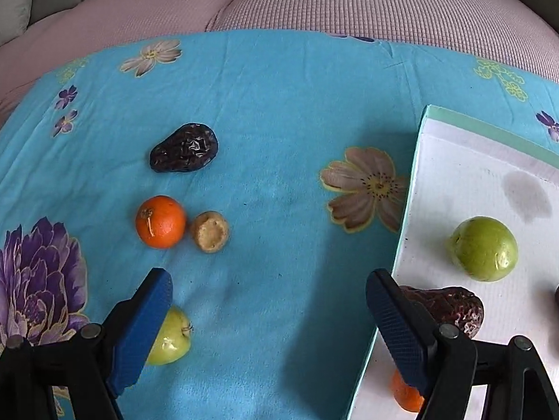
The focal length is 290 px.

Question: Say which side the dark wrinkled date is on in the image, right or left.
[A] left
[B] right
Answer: [A] left

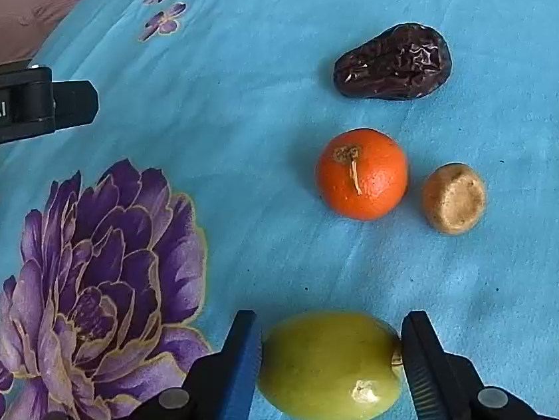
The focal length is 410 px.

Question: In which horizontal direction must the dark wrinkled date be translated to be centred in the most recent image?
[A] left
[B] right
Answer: [A] left

